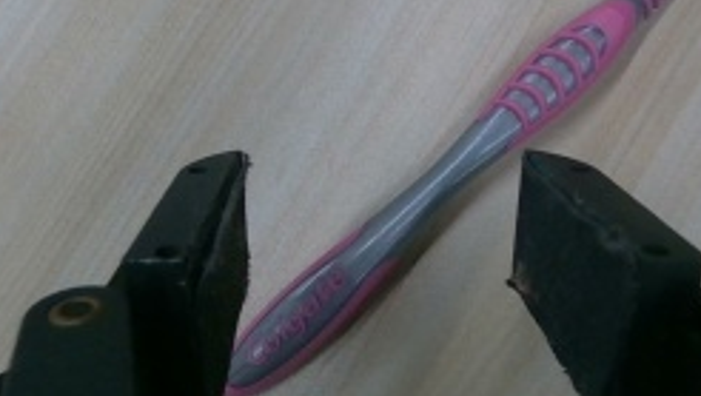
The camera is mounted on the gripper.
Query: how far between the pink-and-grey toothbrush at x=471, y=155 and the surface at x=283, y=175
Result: 4.4 cm
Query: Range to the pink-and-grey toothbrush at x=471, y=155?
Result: 13.4 cm
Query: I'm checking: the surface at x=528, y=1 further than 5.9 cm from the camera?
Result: yes
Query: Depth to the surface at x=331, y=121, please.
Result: 14.5 cm
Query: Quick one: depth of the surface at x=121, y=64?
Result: 15.8 cm
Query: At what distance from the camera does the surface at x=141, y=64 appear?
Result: 15.7 cm
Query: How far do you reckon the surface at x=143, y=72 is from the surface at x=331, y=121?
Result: 5.2 cm
